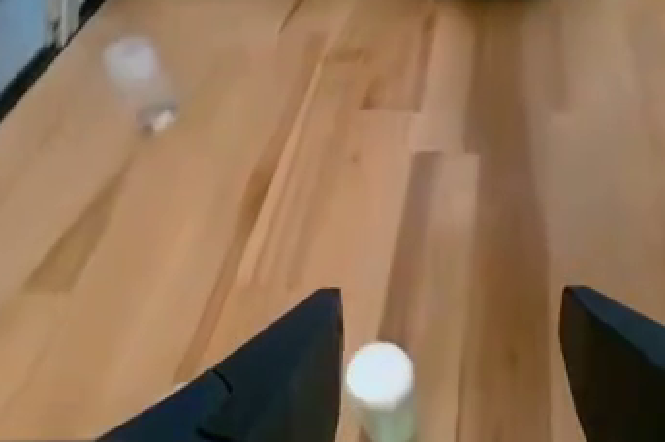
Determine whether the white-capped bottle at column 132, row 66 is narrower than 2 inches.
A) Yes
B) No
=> A
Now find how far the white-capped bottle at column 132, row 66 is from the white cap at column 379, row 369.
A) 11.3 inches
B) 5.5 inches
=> A
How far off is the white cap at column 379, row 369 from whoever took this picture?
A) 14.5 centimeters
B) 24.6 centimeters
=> B
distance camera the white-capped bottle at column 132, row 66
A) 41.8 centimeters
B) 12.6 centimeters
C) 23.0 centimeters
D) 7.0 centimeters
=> A
